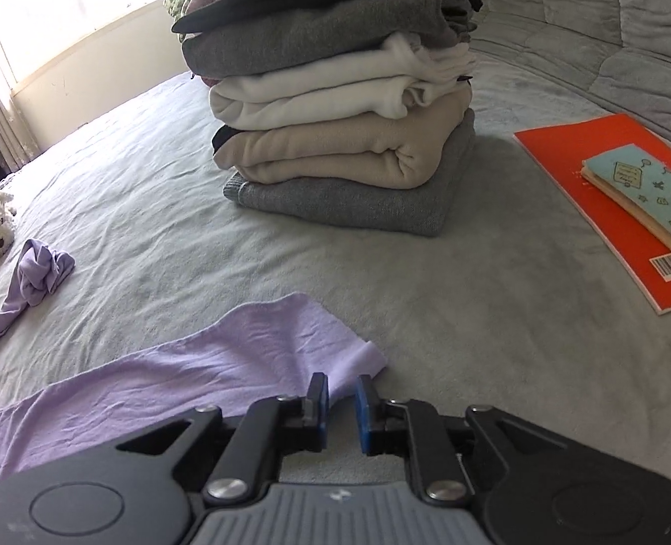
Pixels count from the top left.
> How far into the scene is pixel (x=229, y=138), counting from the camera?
28.7 cm
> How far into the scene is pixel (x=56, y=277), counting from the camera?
33.4 cm
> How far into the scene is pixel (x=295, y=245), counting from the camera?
28.1 cm
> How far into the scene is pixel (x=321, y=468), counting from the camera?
15.4 cm
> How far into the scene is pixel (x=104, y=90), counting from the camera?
192.6 cm
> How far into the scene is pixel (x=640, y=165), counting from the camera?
23.0 cm
